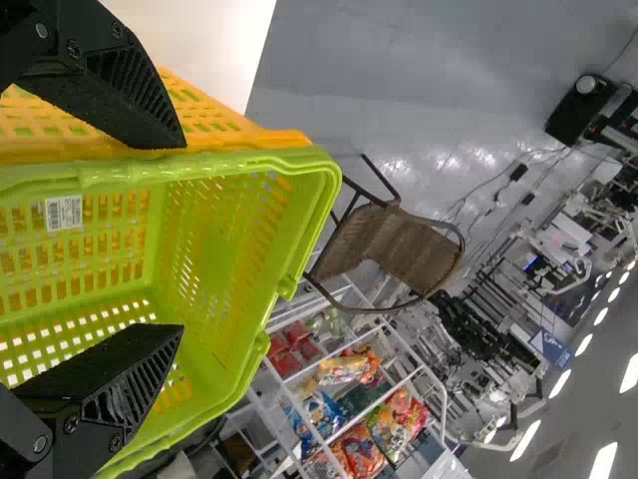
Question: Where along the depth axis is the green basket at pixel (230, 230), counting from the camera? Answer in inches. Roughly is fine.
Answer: About 14 in

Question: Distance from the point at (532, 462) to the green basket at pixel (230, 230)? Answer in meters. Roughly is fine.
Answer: About 7.14 m

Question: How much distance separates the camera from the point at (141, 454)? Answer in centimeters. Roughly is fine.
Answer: About 40 cm

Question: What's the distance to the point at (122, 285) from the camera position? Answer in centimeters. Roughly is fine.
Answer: About 48 cm

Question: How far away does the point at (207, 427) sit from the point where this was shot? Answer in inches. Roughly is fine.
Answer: About 134 in

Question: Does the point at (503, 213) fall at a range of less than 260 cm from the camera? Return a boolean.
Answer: False

